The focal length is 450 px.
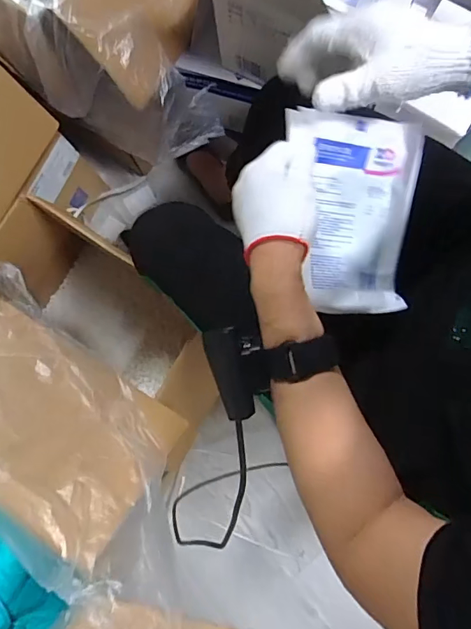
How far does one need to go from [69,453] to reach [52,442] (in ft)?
0.078

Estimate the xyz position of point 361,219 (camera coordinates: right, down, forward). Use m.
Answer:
(0.127, -0.096, 0.436)

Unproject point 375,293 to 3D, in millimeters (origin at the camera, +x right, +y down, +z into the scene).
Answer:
(143, -23, 453)

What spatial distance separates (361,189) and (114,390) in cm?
38.3

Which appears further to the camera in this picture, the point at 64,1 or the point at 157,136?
the point at 157,136

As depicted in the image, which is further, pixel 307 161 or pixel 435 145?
pixel 435 145

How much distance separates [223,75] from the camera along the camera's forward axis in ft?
2.372

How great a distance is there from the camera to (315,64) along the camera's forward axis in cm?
39.7

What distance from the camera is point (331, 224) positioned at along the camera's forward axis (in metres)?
0.427

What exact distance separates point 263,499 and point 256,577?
13.9 cm

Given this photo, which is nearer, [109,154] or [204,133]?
[204,133]

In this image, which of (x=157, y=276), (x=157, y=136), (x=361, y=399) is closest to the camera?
(x=361, y=399)

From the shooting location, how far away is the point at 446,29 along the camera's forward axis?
33.4cm

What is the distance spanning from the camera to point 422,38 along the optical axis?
0.333 meters

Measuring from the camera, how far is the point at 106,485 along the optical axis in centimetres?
50.3

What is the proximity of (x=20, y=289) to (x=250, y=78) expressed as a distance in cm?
49.2

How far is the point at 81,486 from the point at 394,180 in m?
0.445

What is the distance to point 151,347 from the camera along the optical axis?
0.979 metres

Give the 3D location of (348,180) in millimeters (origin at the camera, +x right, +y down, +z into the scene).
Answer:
(110, -131, 421)

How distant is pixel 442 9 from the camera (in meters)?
0.893

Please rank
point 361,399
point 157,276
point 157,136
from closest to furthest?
point 361,399, point 157,276, point 157,136

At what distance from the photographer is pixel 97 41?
1.819 ft

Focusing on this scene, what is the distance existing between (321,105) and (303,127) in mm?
38
